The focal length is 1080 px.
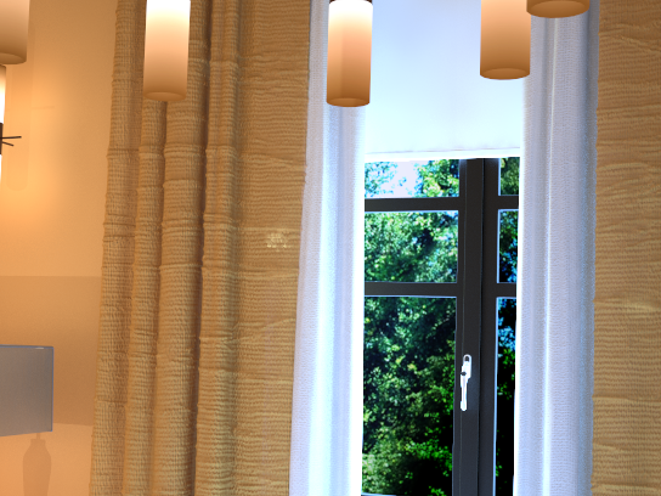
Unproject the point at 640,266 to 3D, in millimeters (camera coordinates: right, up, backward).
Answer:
(892, -55, -3155)

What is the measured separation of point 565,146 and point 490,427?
3.29 feet

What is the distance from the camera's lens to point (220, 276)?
11.6 feet

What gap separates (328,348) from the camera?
351 centimetres

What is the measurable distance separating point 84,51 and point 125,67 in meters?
0.38

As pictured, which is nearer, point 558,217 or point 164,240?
point 558,217

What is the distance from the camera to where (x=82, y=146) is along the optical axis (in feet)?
13.2

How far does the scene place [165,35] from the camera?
211cm

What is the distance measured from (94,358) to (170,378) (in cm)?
50

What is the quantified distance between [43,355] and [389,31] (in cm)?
168

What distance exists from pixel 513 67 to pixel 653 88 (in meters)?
1.47

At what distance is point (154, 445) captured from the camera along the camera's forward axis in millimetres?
3568

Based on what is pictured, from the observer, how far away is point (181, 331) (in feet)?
11.7

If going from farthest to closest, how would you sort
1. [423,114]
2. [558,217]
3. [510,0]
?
[423,114]
[558,217]
[510,0]

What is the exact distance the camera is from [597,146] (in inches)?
127

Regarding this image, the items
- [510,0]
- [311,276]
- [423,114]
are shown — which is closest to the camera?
[510,0]

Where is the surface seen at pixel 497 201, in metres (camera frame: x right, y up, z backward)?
(0.57, 0.16, -3.72)

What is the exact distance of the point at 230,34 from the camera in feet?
11.9

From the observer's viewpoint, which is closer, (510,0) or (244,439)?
(510,0)

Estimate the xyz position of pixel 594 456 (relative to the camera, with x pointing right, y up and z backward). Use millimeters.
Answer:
(767, -606, -3175)

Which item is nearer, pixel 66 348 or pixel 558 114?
pixel 558 114

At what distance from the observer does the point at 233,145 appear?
11.9 ft

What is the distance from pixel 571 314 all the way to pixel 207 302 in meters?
1.17
